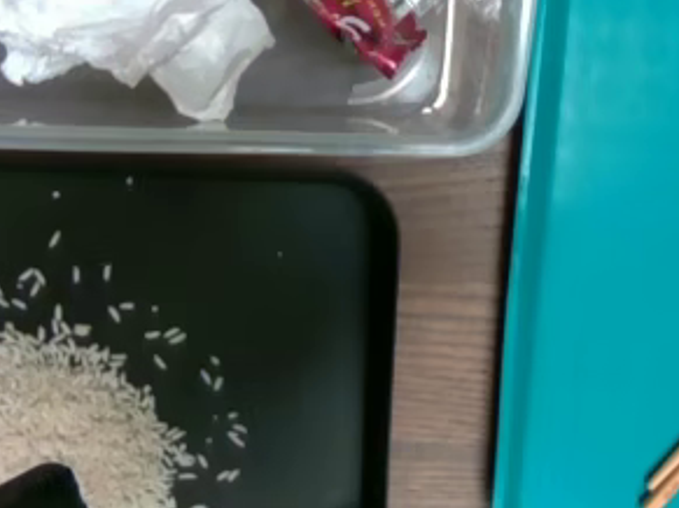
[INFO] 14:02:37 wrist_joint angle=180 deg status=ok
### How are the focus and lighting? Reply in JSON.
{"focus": "slightly soft", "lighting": "adequate, with some reflections"}

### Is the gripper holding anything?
Nothing visibly held; dark tip at the rice

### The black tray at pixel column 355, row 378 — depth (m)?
0.330m.

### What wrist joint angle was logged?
The logged wrist joint angle was 180 degrees.

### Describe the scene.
A black tray with a pile of white rice and scattered grains sits on a brown wood-grain surface. Above it is a clear container holding crumpled white material and a shiny red wrapper. On the right is a teal tray with the ends of thin wooden sticks showing at its lower corner.

